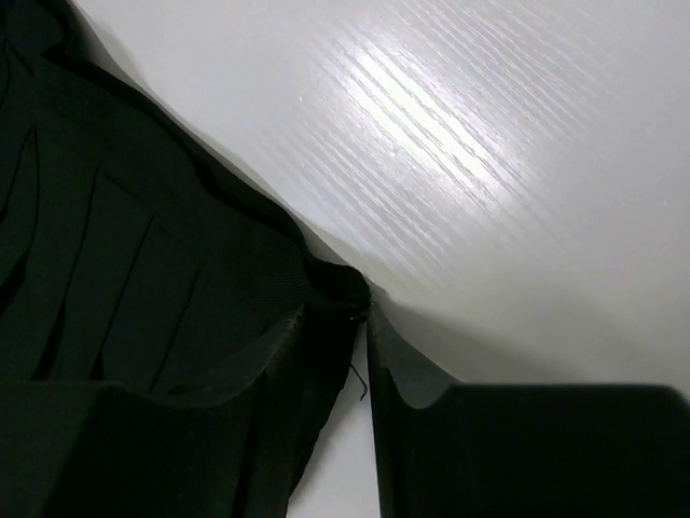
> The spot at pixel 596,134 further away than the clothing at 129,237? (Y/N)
N
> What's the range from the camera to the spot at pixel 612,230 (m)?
approx. 0.111m
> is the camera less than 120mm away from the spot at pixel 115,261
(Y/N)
N
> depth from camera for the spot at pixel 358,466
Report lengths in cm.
approx. 16.1cm
